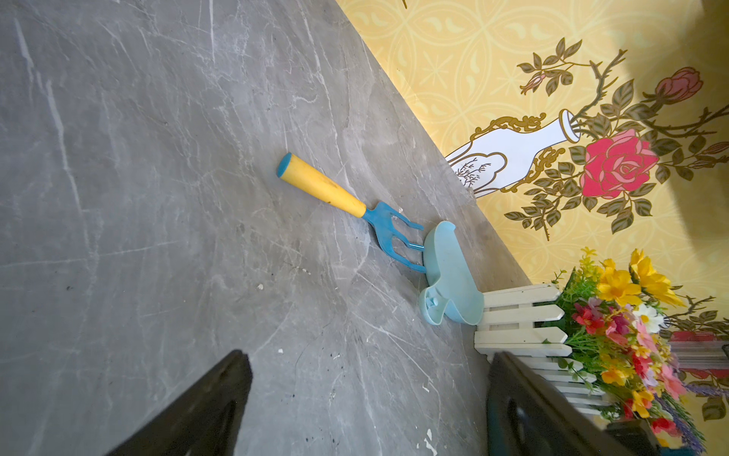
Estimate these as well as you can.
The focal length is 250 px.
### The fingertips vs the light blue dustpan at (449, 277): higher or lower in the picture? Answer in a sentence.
In the picture, the fingertips appear lower than the light blue dustpan at (449, 277).

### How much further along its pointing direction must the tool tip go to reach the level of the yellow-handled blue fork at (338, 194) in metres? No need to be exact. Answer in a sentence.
Moving straight along its axis, the tool tip reaches the level of the yellow-handled blue fork at (338, 194) after 0.19 m.

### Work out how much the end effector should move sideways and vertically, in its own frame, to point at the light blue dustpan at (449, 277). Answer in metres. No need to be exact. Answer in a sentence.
To line the gripper up with the light blue dustpan at (449, 277) in its own frame, it should move 0.13 m to the right and 0.16 m down.

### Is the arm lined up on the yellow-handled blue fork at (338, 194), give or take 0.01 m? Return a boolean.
false

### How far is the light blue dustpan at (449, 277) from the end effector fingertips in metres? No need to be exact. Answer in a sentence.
Right now, the light blue dustpan at (449, 277) is 0.33 m from the gripper tips.

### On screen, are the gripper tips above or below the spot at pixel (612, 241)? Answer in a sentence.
In the photo, the gripper tips are below the spot at pixel (612, 241).

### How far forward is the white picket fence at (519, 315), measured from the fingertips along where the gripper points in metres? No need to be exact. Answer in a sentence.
For the fingertips to be even with the white picket fence at (519, 315), the arm must advance 0.21 m.

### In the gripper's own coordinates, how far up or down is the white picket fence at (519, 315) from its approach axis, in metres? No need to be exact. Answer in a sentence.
The TCP, moving up or down in the end effector's frame to center on the white picket fence at (519, 315), needs to go 0.19 m down.

